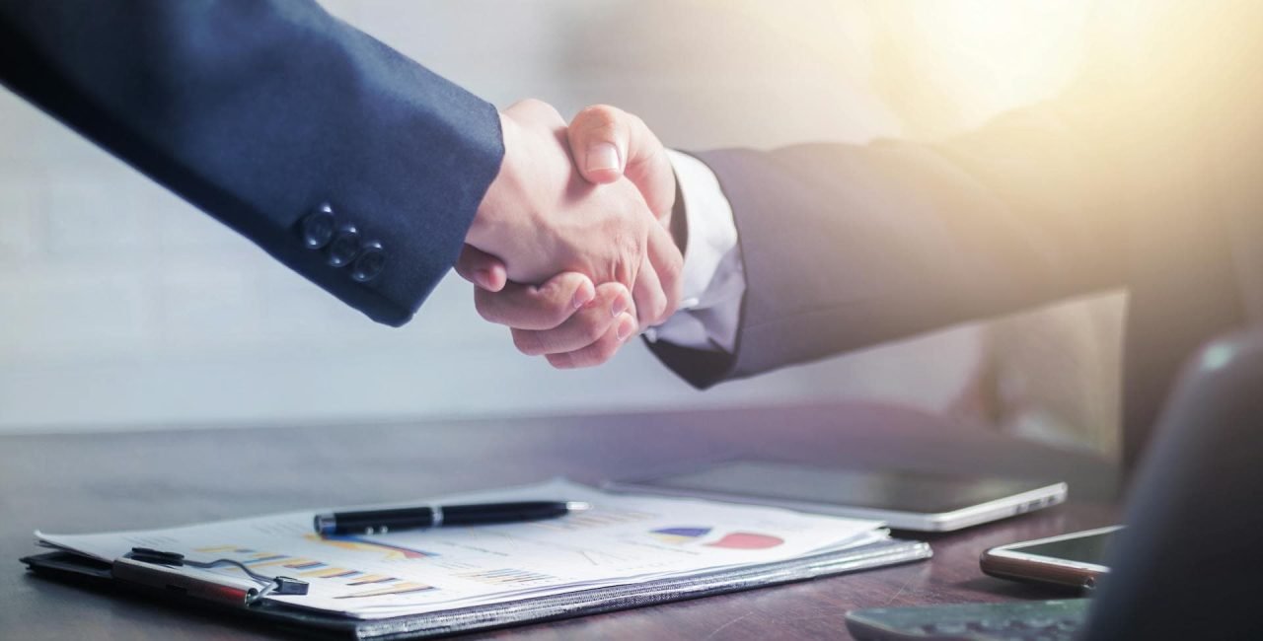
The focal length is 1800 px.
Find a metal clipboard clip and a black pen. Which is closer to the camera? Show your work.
Metal clipboard clip: at (198, 586), depth ≈ 65.1 cm
Black pen: at (443, 516), depth ≈ 78.3 cm
Comparison: 65.1 < 78.3
Closer: metal clipboard clip
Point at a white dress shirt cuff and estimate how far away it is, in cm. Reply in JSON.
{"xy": [706, 265], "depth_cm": 101.9}
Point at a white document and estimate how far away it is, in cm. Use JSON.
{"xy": [490, 549], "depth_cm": 72.7}
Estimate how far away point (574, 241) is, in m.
0.849
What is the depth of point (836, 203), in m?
1.075
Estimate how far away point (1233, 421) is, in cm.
46.8
